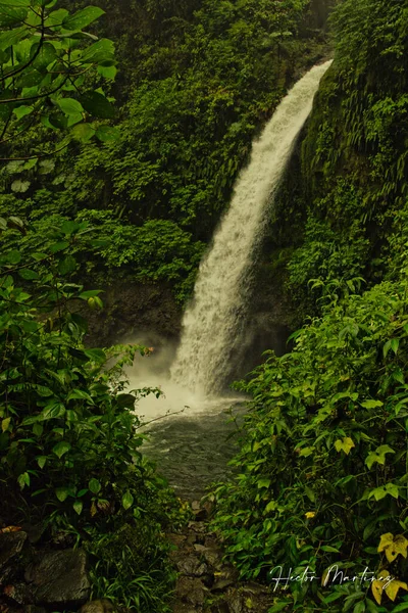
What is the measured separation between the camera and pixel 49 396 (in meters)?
2.87

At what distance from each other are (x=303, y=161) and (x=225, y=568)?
7.90 meters

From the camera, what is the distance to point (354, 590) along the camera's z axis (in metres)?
2.51

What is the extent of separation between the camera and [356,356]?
3.05m

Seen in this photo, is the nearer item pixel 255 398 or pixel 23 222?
pixel 23 222

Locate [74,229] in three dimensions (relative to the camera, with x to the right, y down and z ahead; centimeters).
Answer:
(-56, -33, 209)

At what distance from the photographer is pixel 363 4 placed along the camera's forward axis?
28.8ft

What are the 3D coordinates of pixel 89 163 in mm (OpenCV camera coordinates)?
(-3215, -3986, 13602)

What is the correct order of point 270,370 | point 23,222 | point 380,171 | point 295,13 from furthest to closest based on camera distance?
point 295,13, point 380,171, point 270,370, point 23,222

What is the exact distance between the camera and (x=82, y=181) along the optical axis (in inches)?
540

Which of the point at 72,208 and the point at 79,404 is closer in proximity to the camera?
the point at 79,404

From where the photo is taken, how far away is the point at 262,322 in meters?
9.47

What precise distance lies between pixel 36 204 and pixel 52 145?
2285 millimetres

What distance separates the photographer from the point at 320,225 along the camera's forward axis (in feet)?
29.2

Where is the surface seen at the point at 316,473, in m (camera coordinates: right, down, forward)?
(0.70, 1.04, 3.03)

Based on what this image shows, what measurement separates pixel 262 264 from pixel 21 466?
774 cm

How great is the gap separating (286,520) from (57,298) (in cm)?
199

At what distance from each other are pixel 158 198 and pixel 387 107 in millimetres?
6224

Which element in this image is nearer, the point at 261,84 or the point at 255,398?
the point at 255,398

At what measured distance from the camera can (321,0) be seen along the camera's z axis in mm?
15227

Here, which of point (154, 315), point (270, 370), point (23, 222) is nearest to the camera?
point (23, 222)

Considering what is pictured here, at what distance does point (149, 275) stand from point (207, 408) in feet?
14.1

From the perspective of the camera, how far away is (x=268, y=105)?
1200 centimetres
